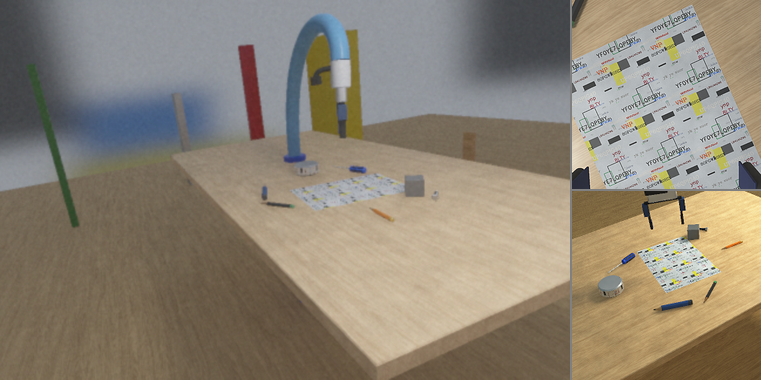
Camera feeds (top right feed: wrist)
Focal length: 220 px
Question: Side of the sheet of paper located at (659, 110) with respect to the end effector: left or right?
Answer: left

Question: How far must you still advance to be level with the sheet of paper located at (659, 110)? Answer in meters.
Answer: roughly 0.156 meters

